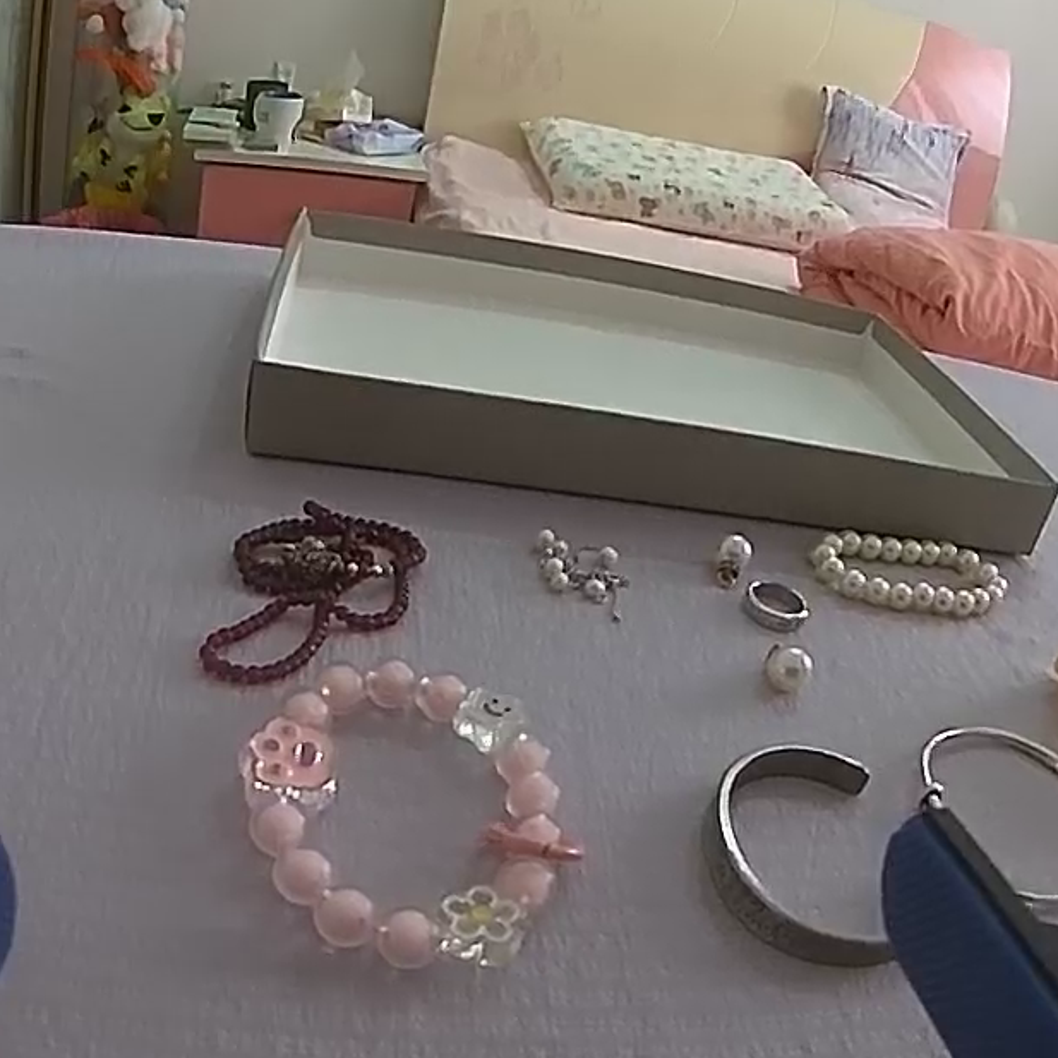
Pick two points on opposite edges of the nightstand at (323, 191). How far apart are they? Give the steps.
Real size ≈ 45.6 cm
Edge pixels: (197, 196), (424, 188)
Size in the image = √((424 - 197)² + (196 - 188)²) = 227 px
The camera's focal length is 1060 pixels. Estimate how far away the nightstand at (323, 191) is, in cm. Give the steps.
Distance from the camera = focal length · real size / size in the image = 1060 · 45.6 / 227 = 212.9 cm
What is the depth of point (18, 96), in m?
1.989
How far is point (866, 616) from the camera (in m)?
0.344
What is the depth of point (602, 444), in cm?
36.6
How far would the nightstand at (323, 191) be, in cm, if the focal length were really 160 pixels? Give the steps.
Distance from the camera = focal length · real size / size in the image = 160 · 45.6 / 227 = 32.1 cm
